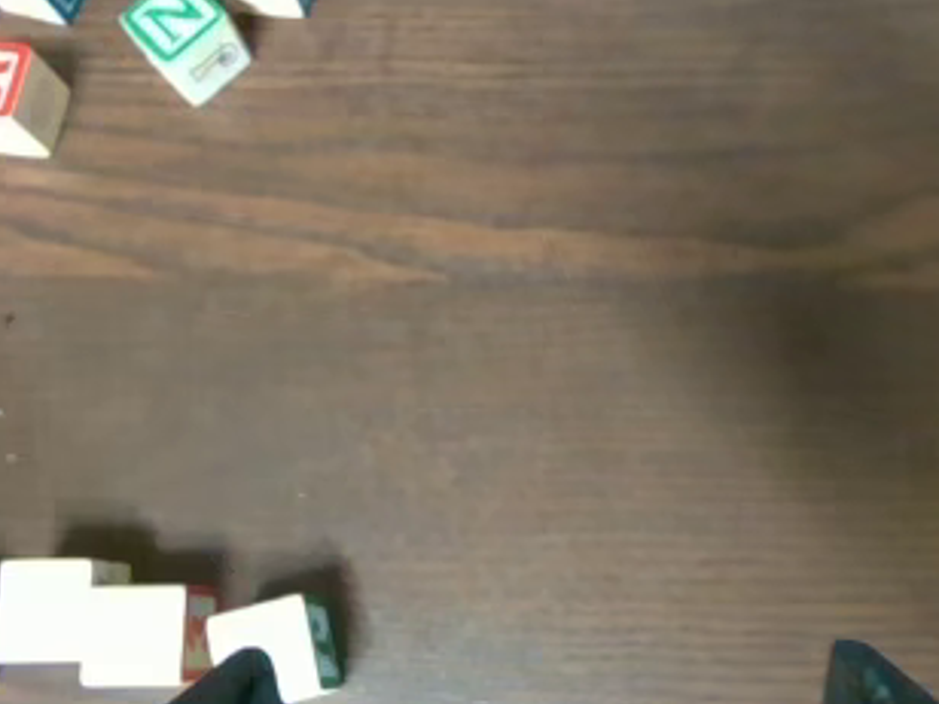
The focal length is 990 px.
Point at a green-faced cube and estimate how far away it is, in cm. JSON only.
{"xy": [181, 25], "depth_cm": 35.5}
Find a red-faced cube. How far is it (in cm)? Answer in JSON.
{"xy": [4, 92], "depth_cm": 35.2}
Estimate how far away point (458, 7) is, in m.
0.385
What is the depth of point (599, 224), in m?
0.358
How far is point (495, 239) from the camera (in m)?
0.359
